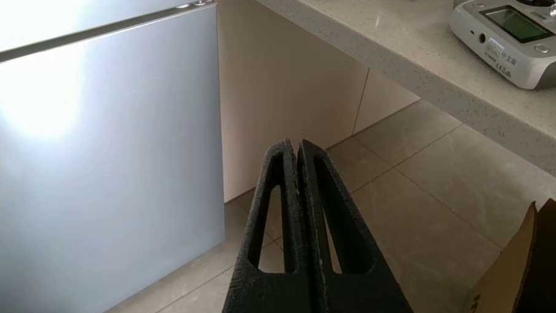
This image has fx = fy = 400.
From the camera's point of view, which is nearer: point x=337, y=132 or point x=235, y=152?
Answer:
point x=235, y=152
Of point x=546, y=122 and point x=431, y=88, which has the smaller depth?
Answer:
point x=546, y=122
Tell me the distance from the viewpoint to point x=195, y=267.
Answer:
1208 millimetres
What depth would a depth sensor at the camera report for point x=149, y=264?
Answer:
1074 millimetres
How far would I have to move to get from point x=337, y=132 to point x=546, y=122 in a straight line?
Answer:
1016 millimetres
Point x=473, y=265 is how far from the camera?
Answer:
1258 millimetres
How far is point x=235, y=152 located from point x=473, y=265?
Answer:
813 millimetres
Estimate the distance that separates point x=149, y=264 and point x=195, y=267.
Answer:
172 millimetres
